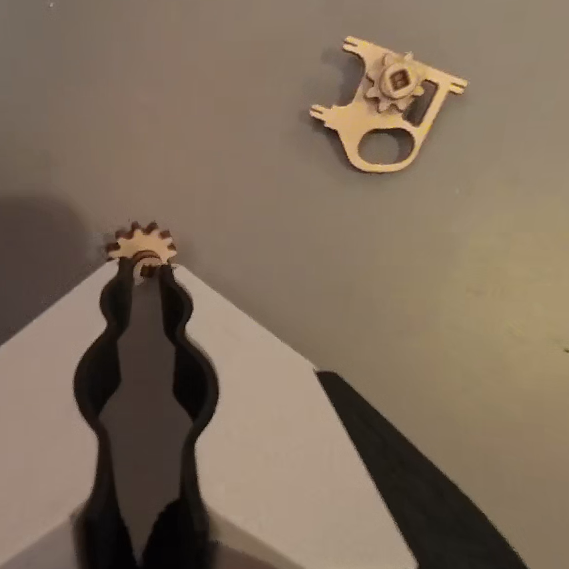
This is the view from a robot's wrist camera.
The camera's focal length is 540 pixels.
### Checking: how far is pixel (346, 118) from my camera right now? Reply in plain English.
From the viewpoint of this photo, pixel (346, 118) is 16.0cm away.

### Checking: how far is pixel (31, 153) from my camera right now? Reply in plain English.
From the viewpoint of this photo, pixel (31, 153) is 16.3cm away.

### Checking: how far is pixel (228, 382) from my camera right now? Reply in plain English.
From the viewpoint of this photo, pixel (228, 382) is 9.2cm away.

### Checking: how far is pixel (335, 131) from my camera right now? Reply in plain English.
From the viewpoint of this photo, pixel (335, 131) is 16.2cm away.

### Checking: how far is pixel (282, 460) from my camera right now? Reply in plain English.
From the viewpoint of this photo, pixel (282, 460) is 7.9cm away.

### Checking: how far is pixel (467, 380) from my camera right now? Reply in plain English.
From the viewpoint of this photo, pixel (467, 380) is 16.9cm away.

